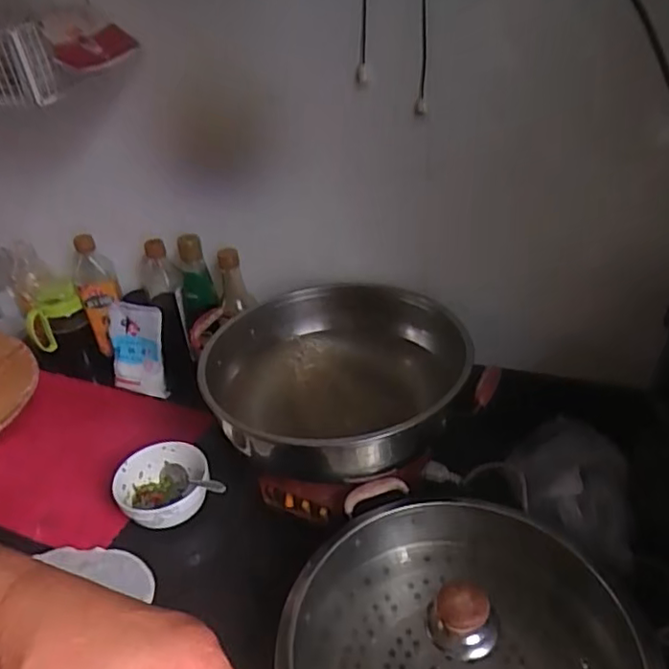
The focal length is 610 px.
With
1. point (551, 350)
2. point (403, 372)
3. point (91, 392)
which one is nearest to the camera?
point (403, 372)

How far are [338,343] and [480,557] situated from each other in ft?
1.083

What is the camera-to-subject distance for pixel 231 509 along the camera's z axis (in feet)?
2.858

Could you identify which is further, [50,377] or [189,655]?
[50,377]

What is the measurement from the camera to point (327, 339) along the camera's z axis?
2.818ft

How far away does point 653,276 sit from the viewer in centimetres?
105.5

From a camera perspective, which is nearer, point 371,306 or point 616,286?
point 371,306

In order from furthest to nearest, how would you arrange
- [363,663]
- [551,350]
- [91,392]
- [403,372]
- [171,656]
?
1. [551,350]
2. [91,392]
3. [403,372]
4. [363,663]
5. [171,656]

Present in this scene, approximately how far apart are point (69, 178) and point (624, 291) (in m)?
0.919

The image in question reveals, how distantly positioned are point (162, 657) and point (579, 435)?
62.5 cm

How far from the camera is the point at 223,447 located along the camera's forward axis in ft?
3.064

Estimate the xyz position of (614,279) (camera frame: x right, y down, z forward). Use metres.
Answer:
(0.492, -0.097, 1.065)

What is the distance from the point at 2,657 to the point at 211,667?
0.092m

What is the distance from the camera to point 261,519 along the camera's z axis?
85.7cm

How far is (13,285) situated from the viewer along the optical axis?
3.199 ft

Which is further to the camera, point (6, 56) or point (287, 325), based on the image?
point (287, 325)

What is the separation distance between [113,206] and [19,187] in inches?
6.28

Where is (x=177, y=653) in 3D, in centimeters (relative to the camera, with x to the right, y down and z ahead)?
(-7.3, 14.9, 28.4)

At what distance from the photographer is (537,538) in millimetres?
684

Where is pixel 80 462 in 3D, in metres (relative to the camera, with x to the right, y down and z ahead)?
(-0.375, 0.189, 0.894)

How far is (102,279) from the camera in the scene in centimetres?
92.5

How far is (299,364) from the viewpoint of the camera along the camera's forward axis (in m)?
0.833

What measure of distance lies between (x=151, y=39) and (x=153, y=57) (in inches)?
1.19
